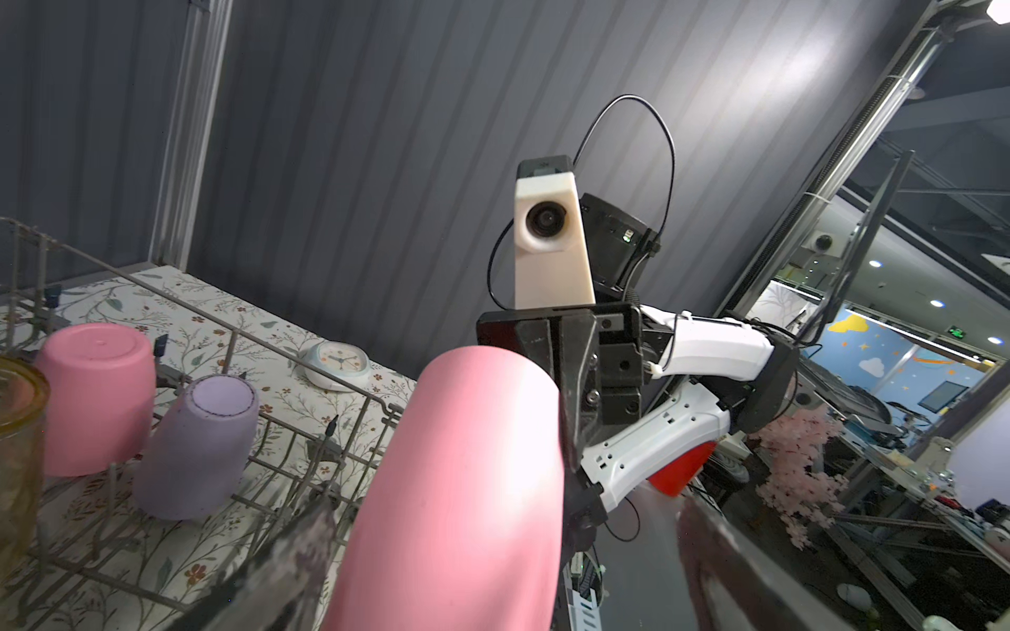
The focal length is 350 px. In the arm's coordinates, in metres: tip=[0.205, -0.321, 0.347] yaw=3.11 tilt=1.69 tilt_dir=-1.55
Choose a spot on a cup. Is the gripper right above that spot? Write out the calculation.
Cup: pixel (187, 478)
Spot straight below the gripper: (500, 523)
Offset right in the image ≈ -0.182 m
Offset up in the image ≈ 0.168 m
Image right, in the arm's axes = (cos(yaw), sin(yaw)) = (cos(3.11), sin(3.11)) = (-1.000, 0.032)
Image up, in the arm's axes = (-sin(yaw), cos(yaw)) = (-0.032, -1.000)
Move = offset right × image right + offset up × image up = -0.182 × (-1.000, 0.032) + 0.168 × (-0.032, -1.000) = (0.177, -0.174) m
Goal = tip + move = (0.205, -0.321) + (0.177, -0.174) = (0.382, -0.495) m
Distance to move = √(0.177² + (-0.174)²) = 0.248 m
Lined up (within 0.02 m)? 0.248 ≥ 0.02, so no
